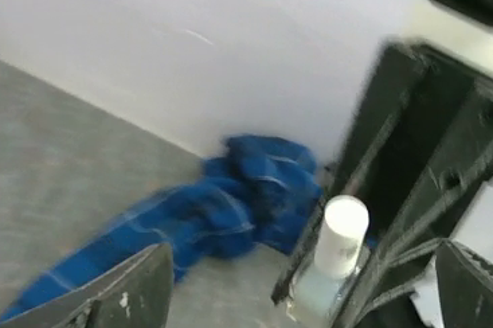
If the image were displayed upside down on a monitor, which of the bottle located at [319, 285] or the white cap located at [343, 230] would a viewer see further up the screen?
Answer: the bottle
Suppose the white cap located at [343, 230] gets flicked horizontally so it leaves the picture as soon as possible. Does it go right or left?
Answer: right
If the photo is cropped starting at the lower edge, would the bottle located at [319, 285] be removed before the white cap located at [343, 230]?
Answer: yes
